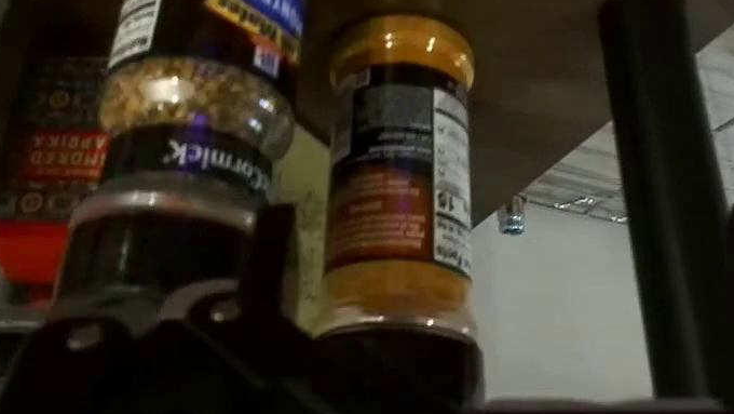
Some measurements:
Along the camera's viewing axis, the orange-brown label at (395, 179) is 265 mm out.
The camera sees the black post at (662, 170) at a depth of 240 mm.
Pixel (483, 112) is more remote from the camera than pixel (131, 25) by 131 mm.
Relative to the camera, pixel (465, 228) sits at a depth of 270 mm.
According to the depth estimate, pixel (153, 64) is 208 mm from the camera.
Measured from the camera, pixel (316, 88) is 337 mm away.
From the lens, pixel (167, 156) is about 199 mm away.
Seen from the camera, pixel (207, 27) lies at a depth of 210 mm.
